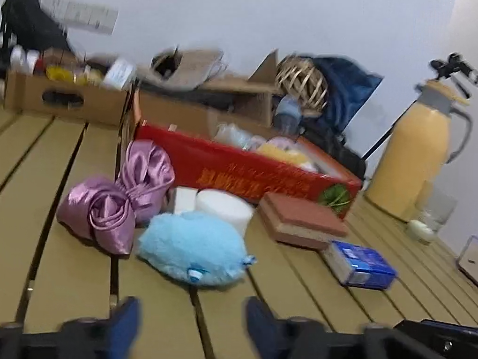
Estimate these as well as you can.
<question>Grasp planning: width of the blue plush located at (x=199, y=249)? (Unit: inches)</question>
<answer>Looks like 3.4 in.</answer>
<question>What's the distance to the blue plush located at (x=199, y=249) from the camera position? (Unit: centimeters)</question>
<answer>It's about 26.1 cm away.</answer>
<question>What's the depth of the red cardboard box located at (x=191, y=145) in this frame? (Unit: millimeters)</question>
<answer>Roughly 393 mm.</answer>
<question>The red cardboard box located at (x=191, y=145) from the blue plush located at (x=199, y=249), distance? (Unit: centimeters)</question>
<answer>I'd say 16.9 cm.</answer>
